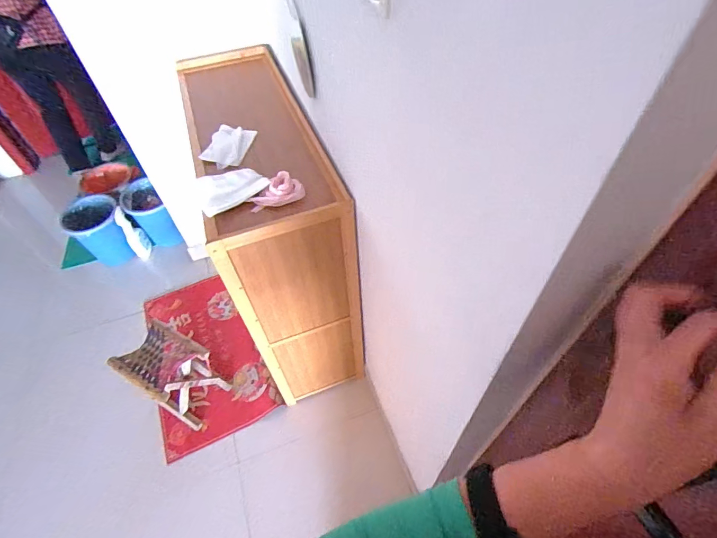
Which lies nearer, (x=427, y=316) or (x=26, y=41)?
(x=427, y=316)

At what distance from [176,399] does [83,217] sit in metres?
0.92

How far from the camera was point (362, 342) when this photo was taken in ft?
4.28

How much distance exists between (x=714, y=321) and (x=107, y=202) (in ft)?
6.86

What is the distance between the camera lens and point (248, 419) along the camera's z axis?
1446 mm

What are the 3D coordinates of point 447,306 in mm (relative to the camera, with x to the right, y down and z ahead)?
(270, 115, 1172)

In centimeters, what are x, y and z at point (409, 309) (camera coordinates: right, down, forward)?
(15.7, 12.6, 120.4)

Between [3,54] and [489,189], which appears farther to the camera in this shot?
[3,54]

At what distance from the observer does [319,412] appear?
1.46 metres

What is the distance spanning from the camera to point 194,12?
1.51m

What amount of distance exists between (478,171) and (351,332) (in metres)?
0.61

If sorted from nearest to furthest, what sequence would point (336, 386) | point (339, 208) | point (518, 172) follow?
point (339, 208) < point (518, 172) < point (336, 386)

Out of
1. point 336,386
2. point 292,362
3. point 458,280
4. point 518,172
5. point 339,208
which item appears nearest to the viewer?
point 339,208

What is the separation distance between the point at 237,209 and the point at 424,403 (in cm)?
84.9

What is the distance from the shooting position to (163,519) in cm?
125.0

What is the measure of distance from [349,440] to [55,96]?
2381 mm

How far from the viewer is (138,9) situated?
133.4 cm

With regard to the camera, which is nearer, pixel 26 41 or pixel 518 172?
pixel 518 172

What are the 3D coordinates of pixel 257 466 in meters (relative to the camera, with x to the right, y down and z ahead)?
(-0.359, 0.699, 1.372)

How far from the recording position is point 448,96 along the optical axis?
0.94m

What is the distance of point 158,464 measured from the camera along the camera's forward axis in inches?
52.63

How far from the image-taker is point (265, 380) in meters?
1.51

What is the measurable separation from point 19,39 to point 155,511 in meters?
2.08
